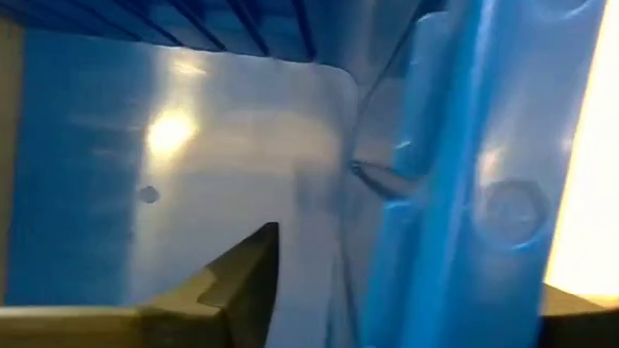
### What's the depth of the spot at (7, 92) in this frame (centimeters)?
25.0 cm.

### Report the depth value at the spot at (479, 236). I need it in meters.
0.050 m.

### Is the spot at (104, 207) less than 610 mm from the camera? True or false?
True.

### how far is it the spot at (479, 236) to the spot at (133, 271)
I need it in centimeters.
27.1 cm.

